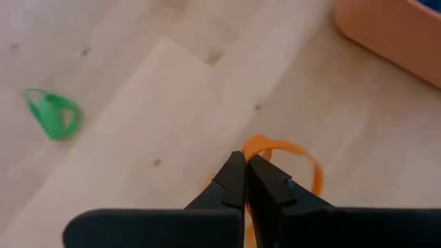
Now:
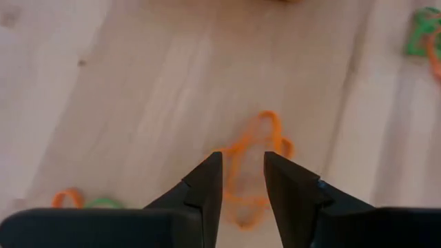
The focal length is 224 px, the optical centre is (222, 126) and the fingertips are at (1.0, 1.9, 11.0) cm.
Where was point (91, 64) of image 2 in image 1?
[263, 109]
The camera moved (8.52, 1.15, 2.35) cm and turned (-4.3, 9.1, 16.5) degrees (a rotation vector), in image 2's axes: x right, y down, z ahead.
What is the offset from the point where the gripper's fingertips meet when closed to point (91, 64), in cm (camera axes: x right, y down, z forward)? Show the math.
Match in image 1: (263, 109)
Lens distortion: small
With the camera's turn undone = (263, 109) rotated by (4.3, -9.1, -16.5) degrees = (219, 87)
Parallax in x = 219 - 91 = 128 px
Pixels from centre = 219 - 222 = -3 px
Depth = (focal length × move right - pixels from centre × move ahead) / parallax = (224 × 8.52 - (-3) × 2.35) / 128 = (1908.48 - (-7.05)) / 128 = 1915.53 / 128 = 15.0 cm
Right of the camera = (x - centre x) × depth / focal length = (91 - 222) × 15.0 / 224 = -8.8 cm
Down from the camera = (y - centre y) × depth / focal length = (64 - 126) × 15.0 / 224 = -4.2 cm
From the fingertips = (right, down, depth) - fingertips = (-8.8, -4.2, 15.0) - (1.0, 1.9, 11.0) = (-9.8, -6.1, 4.0) cm
Between the fingers? no
